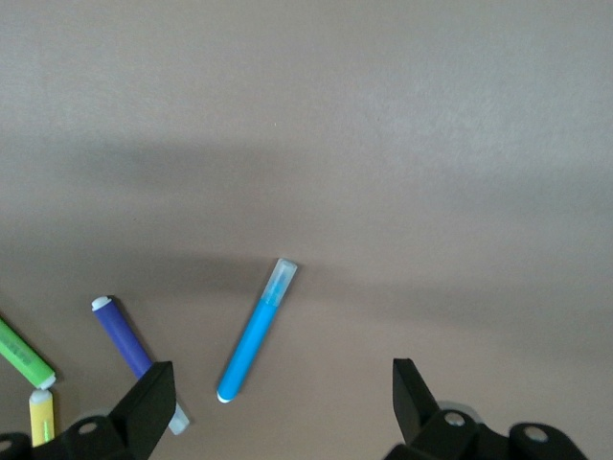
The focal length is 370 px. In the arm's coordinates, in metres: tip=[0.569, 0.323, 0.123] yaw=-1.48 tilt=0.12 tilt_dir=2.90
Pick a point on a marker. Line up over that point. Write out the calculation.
Marker: at (283, 272)
Spot straight below the gripper: (299, 270)
Error right in the image ~ -0.011 m
Error up in the image ~ 0.001 m
Image right, in the arm's axes = (cos(yaw), sin(yaw)) = (cos(-1.48), sin(-1.48)) = (0.091, -0.996)
Image up, in the arm's axes = (-sin(yaw), cos(yaw)) = (0.996, 0.091)
Move = error right * image right + error up * image up = -0.011 * (0.091, -0.996) + 0.001 * (0.996, 0.091) = (0.000, 0.011) m
New position = tip + move = (0.569, 0.323) + (0.000, 0.011) = (0.569, 0.334) m
Distance to move = sqrt(0.000**2 + 0.011**2) = 0.011 m
Lined up already (within 0.02 m)? 0.011 < 0.02, so yes
